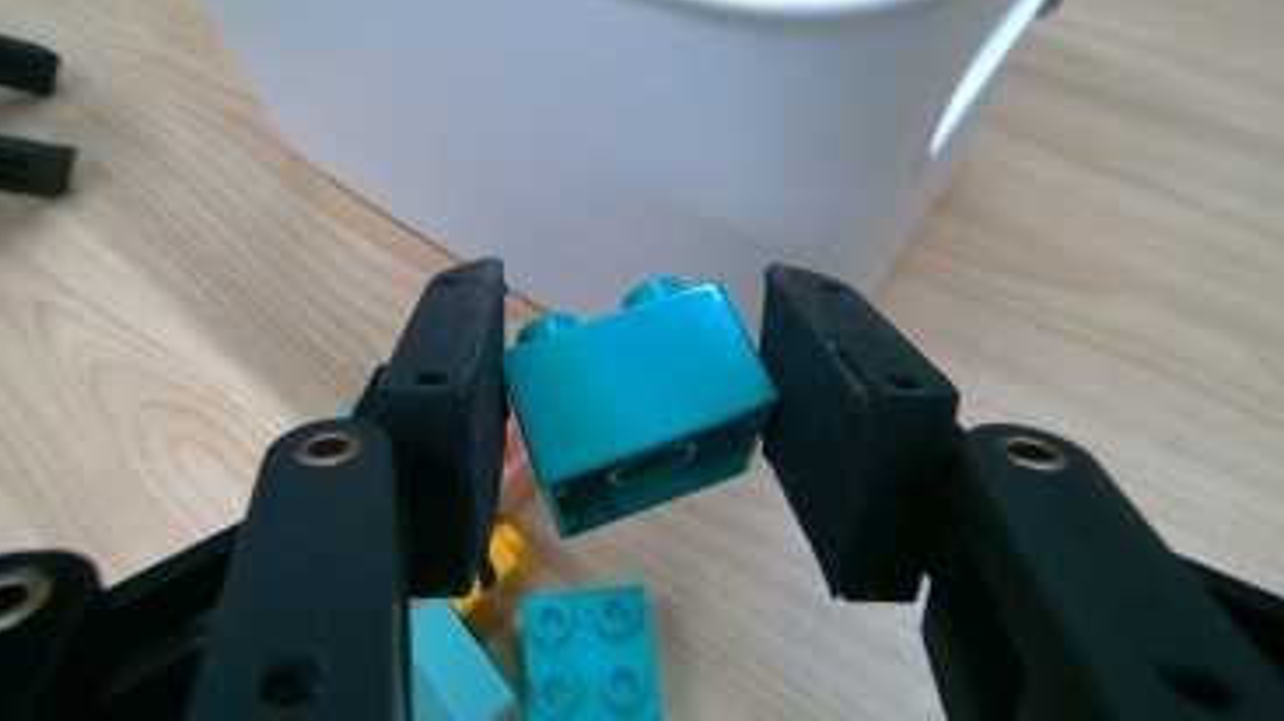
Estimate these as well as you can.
How far into the scene is the teal plastic brick seen at <638, 397>, counting from the camera?
93 mm
What's the grasp width for the teal plastic brick seen at <638, 397>?
30 mm
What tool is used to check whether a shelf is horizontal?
a spirit level
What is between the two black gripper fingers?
a teal toy brick
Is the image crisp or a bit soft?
a bit soft
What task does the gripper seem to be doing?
It seems to be picking up toy bricks, perhaps to put them in the white container.
